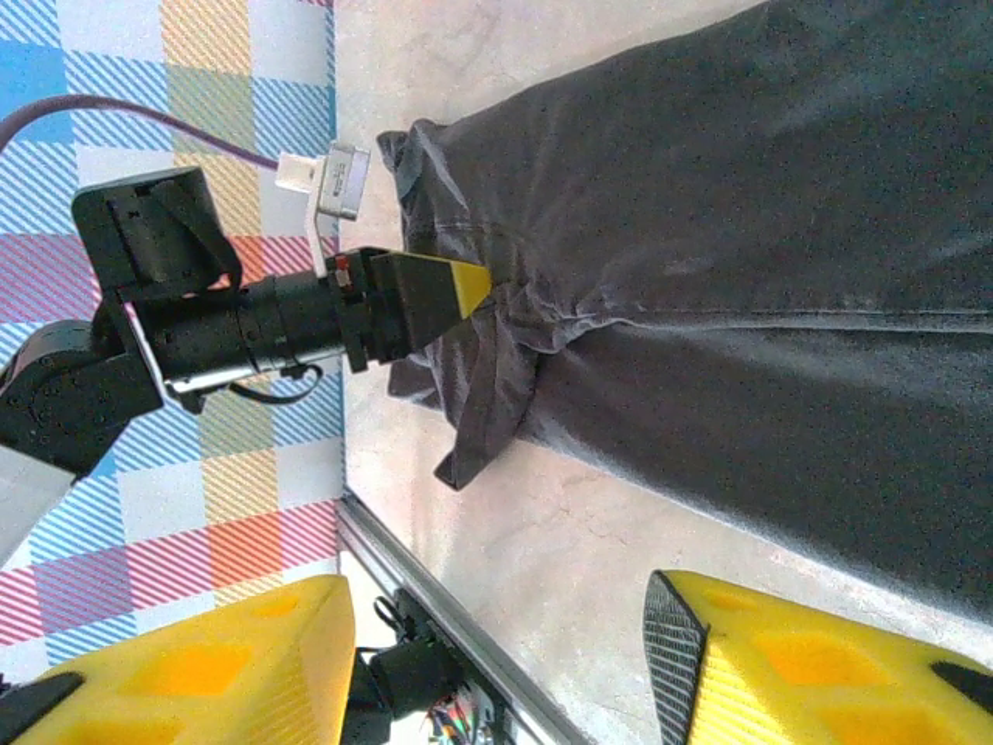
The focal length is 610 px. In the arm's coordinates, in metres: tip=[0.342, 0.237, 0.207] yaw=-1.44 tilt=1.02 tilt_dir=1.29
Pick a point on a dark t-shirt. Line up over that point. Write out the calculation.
Dark t-shirt: at (745, 249)
Spot straight below the gripper: (986, 441)
Error right in the picture ≈ -0.088 m
Error up in the picture ≈ 0.069 m
Picture right, in the arm's axes = (cos(yaw), sin(yaw)) = (cos(-1.44), sin(-1.44)) = (0.130, -0.991)
Picture up, in the arm's axes = (-sin(yaw), cos(yaw)) = (0.991, 0.130)
Move = error right · picture right + error up · picture up = -0.088 · (0.130, -0.991) + 0.069 · (0.991, 0.130) = (0.057, 0.096) m
Goal = tip + move = (0.342, 0.237) + (0.057, 0.096) = (0.399, 0.333) m
Distance to move = √(0.057² + 0.096²) = 0.112 m
Lined up to begin with (within 0.02 m)? 0.112 ≥ 0.02, so no
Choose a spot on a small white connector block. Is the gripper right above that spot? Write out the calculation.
Small white connector block: at (334, 183)
Spot straight below the gripper: (986, 441)
Error right in the picture ≈ -0.276 m
Error up in the picture ≈ 0.117 m
Picture right, in the arm's axes = (cos(yaw), sin(yaw)) = (cos(-1.44), sin(-1.44)) = (0.130, -0.991)
Picture up, in the arm's axes = (-sin(yaw), cos(yaw)) = (0.991, 0.130)
Move = error right · picture right + error up · picture up = -0.276 · (0.130, -0.991) + 0.117 · (0.991, 0.130) = (0.080, 0.289) m
Goal = tip + move = (0.342, 0.237) + (0.080, 0.289) = (0.422, 0.526) m
Distance to move = √(0.080² + 0.289²) = 0.300 m
Lined up (within 0.02 m)? 0.300 ≥ 0.02, so no
